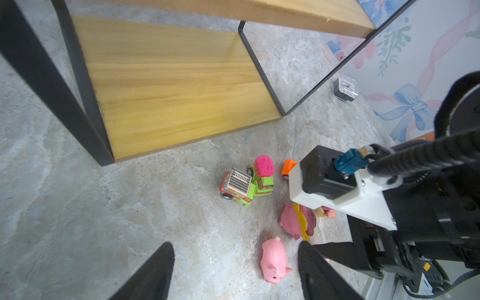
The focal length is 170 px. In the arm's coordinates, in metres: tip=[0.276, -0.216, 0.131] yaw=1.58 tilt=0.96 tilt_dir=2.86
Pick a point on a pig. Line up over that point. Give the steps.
Pig: at (274, 259)
Spot straight below the gripper: (194, 244)
Gap right in the picture ~ 0.094 m
Gap up in the picture ~ -0.017 m
Picture right, in the arm's axes = (cos(yaw), sin(yaw)) = (cos(1.58), sin(1.58)) = (-0.009, 1.000)
Picture up, in the arm's axes = (-sin(yaw), cos(yaw)) = (-1.000, -0.009)
Move = gap right * picture right + gap up * picture up = 0.094 * (-0.009, 1.000) + (-0.017) * (-1.000, -0.009) = (0.016, 0.094) m
Goal = tip + move = (0.276, -0.216) + (0.016, 0.094) = (0.292, -0.122) m
Length of the move = sqrt(0.016**2 + 0.094**2) = 0.095 m
Lined up before the move (within 0.02 m)? 0.095 >= 0.02, so no
